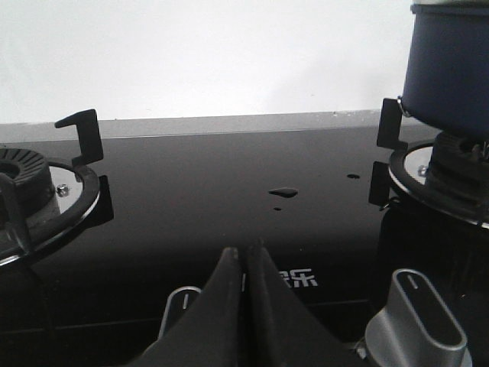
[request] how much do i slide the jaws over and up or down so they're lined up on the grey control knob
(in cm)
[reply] 6.6cm to the right, 3.9cm down.
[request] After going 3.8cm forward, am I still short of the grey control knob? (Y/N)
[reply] N.
